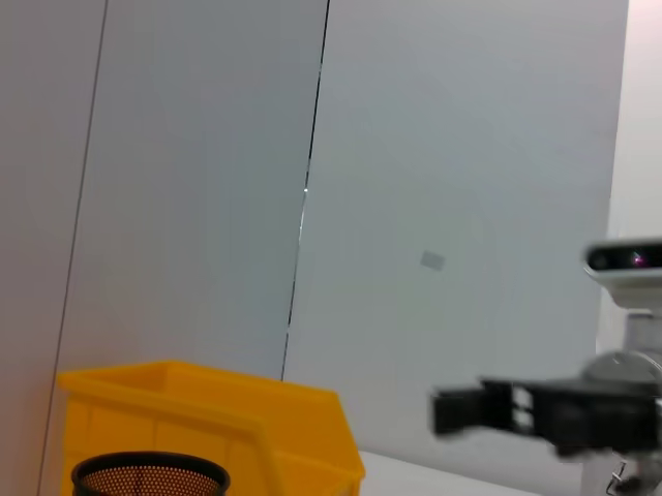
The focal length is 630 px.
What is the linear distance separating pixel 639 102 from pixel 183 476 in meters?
2.103

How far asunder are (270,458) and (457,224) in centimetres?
48.6

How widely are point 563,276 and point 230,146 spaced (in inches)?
17.02

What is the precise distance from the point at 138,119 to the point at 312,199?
1.133 feet

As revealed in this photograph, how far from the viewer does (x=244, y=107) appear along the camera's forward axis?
0.758 metres

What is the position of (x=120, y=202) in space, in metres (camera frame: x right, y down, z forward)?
(-0.189, -0.046, 0.589)

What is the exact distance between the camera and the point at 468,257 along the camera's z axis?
32.16 inches

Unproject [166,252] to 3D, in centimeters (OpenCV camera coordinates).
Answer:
(-16.3, 0.2, 65.1)

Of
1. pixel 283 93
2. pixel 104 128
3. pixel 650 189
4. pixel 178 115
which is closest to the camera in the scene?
pixel 104 128

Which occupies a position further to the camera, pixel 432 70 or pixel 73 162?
pixel 432 70

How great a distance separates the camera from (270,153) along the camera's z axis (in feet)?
2.689

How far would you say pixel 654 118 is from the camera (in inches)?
80.07

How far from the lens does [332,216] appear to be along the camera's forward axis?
89.0cm

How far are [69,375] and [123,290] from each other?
122 mm

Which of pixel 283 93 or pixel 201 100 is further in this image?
pixel 283 93

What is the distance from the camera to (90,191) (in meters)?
0.556

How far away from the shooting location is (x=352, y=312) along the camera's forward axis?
34.13 inches

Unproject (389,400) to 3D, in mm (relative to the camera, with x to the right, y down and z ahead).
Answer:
(87, 199, 838)

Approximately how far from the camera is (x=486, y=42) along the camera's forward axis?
0.837m

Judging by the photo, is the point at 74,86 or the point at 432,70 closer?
the point at 74,86

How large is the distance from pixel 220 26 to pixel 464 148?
0.346m

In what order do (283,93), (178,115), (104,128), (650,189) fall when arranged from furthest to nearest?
(650,189) > (283,93) > (178,115) > (104,128)

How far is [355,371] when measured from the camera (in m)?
0.858
